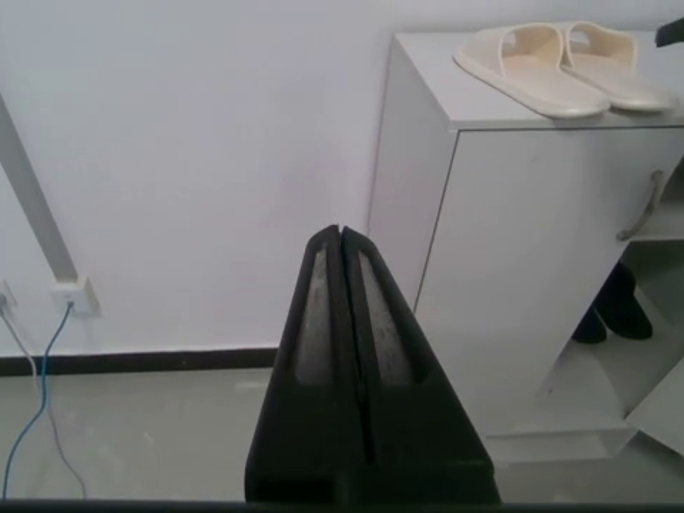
- At what distance from the camera does the spot at pixel <428, 223> appear, in millimetres? Number only.
= 477
- How far is the spot at pixel <669, 361> from me, looking through this camera, in millimetres? Number only.
= 728
- Is the spot at pixel <237, 392> nearer than 390 mm to the camera or not?
= no
